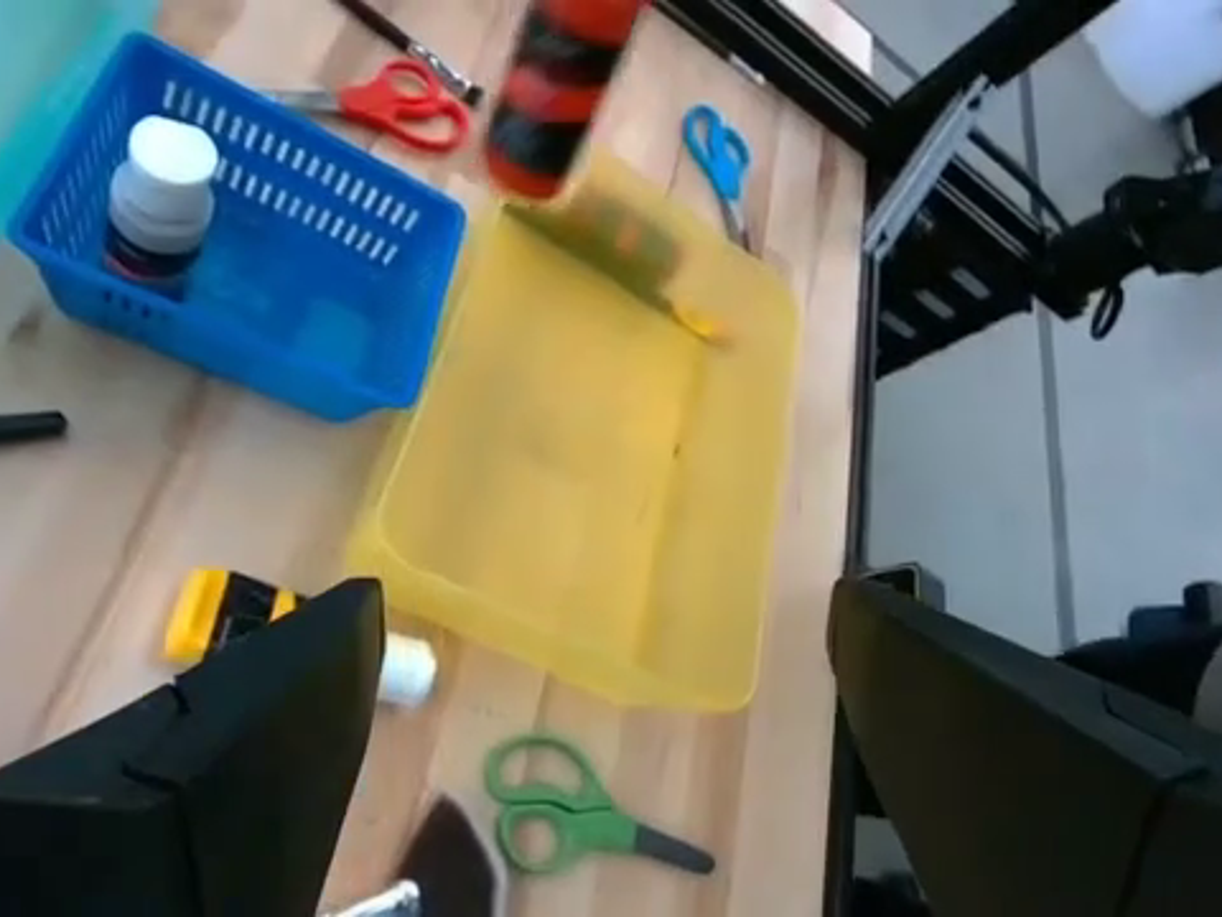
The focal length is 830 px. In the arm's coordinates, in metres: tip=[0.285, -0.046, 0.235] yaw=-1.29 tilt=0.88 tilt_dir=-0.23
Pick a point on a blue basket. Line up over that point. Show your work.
Blue basket: pixel (266, 268)
Where the gripper would land: (233, 738)
Gap right in the picture ≈ -0.012 m, after correcting for the viewing angle (in raw pixels, the point is right of the landing spot)
Gap up in the picture ≈ 0.207 m
Picture right, in the arm's axes = (cos(yaw), sin(yaw)) = (cos(-1.29), sin(-1.29)) = (0.277, -0.961)
Picture up, in the arm's axes = (-sin(yaw), cos(yaw)) = (0.961, 0.277)
Move = gap right · picture right + gap up · picture up = -0.012 · (0.277, -0.961) + 0.207 · (0.961, 0.277) = (0.196, 0.069) m
Goal = tip + move = (0.285, -0.046) + (0.196, 0.069) = (0.481, 0.023) m
Length of the move = √(0.196² + 0.069²) = 0.208 m
Lined up already (within 0.02 m)? 0.208 ≥ 0.02, so no
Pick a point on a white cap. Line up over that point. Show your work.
White cap: pixel (164, 197)
Where the gripper would land: (233, 738)
Gap right in the picture ≈ -0.061 m
Gap up in the picture ≈ 0.160 m
Picture right, in the arm's axes = (cos(yaw), sin(yaw)) = (cos(-1.29), sin(-1.29)) = (0.277, -0.961)
Picture up, in the arm's axes = (-sin(yaw), cos(yaw)) = (0.961, 0.277)
Move = gap right · picture right + gap up · picture up = -0.061 · (0.277, -0.961) + 0.160 · (0.961, 0.277) = (0.137, 0.103) m
Goal = tip + move = (0.285, -0.046) + (0.137, 0.103) = (0.422, 0.057) m
Length of the move = √(0.137² + 0.103²) = 0.171 m
Lined up already (within 0.02 m)? 0.171 ≥ 0.02, so no
